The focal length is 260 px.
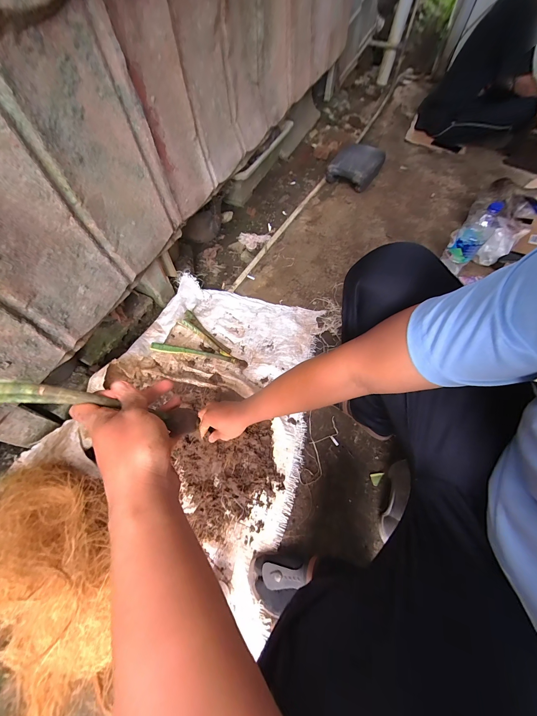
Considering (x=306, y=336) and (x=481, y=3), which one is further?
(x=481, y=3)

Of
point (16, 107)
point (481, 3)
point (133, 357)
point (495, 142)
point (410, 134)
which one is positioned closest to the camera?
point (16, 107)

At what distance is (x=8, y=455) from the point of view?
2.013 feet

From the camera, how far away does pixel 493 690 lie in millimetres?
233

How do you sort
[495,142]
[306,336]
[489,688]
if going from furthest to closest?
[495,142] → [306,336] → [489,688]

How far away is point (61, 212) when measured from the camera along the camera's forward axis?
457 millimetres

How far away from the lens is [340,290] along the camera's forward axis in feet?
3.090

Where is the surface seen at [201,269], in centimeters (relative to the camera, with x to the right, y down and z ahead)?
(-25.7, -33.9, 100.0)

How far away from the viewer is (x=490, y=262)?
3.180 feet

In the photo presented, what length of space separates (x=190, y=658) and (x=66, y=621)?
506 millimetres

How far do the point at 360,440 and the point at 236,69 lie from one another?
1117mm

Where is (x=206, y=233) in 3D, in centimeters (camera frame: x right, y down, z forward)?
(-24.2, -48.7, 102.2)

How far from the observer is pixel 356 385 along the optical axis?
1.232 ft

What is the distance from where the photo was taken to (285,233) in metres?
1.091

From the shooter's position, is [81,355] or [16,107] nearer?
[16,107]

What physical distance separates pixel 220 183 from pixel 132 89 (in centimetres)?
32.2

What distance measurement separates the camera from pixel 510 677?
0.767 ft

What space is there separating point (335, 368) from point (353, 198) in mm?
1130

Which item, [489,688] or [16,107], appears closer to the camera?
[489,688]

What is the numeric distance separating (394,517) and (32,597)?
2.194ft

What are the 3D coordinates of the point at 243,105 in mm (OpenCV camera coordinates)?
(-79, -785, 810)

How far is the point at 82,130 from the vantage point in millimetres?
442

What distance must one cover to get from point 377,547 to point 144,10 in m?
1.168
